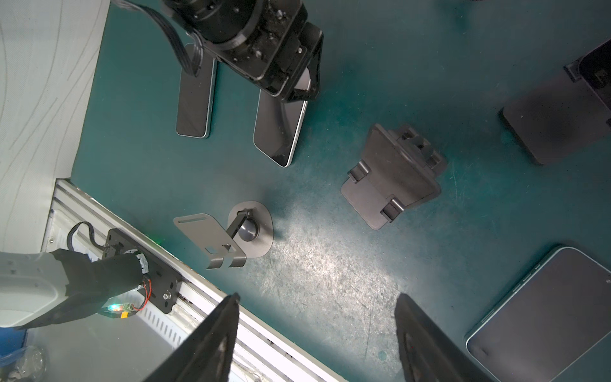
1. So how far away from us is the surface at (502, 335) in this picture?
223 millimeters.
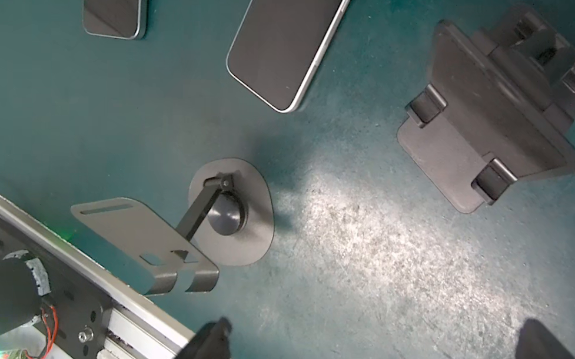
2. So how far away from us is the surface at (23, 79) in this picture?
462 millimeters.
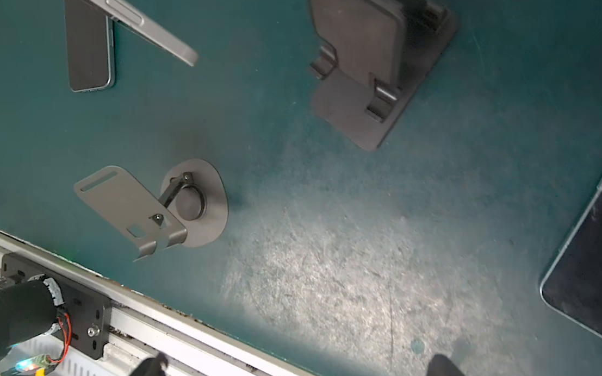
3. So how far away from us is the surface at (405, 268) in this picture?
299 millimeters.
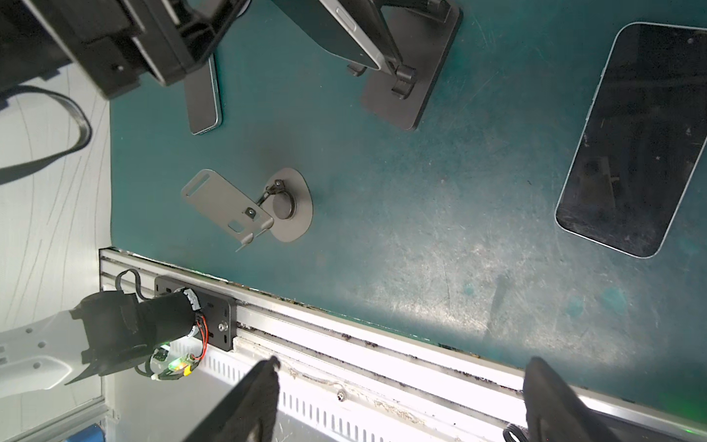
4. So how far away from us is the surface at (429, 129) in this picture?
305 millimeters.
